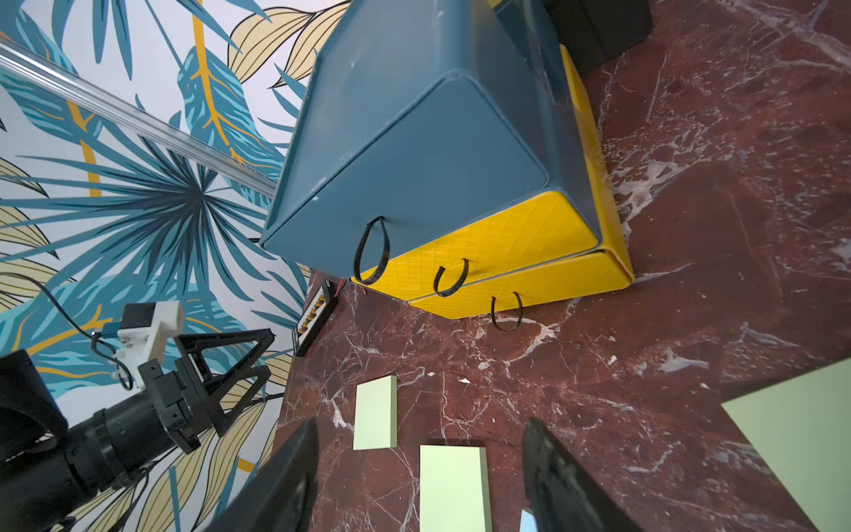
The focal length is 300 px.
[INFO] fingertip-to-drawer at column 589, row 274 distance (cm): 18.3
